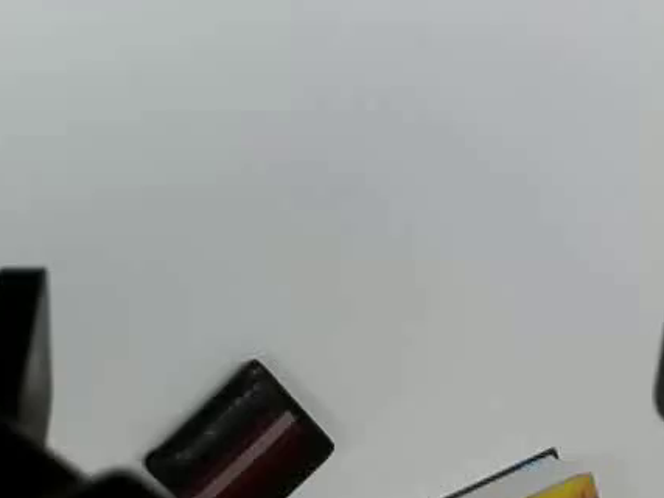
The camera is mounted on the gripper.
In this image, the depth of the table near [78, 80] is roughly 712 mm.
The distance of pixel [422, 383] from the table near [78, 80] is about 336 mm.
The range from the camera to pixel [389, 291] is 829 mm.
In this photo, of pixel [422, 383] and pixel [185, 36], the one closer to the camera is pixel [185, 36].
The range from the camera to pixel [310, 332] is 813 mm.
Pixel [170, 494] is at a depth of 785 mm.
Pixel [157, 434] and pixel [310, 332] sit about 128 mm from each other.
